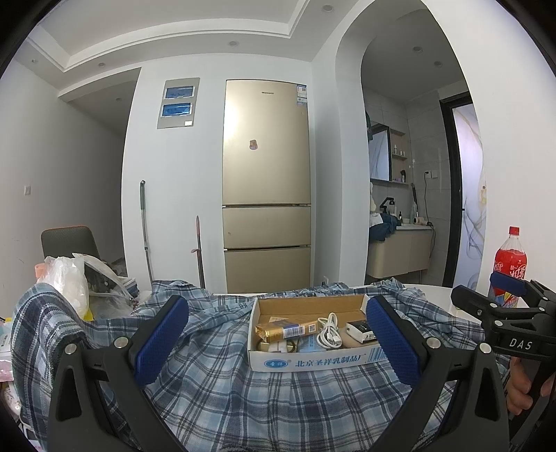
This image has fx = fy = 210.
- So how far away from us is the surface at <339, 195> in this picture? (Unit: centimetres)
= 142.3
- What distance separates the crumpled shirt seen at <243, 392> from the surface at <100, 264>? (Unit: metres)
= 0.413
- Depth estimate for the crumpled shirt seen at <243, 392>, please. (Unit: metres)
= 0.210
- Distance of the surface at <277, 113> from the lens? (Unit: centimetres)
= 114.3
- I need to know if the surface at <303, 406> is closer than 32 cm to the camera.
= Yep.
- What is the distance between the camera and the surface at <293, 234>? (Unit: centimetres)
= 126.2
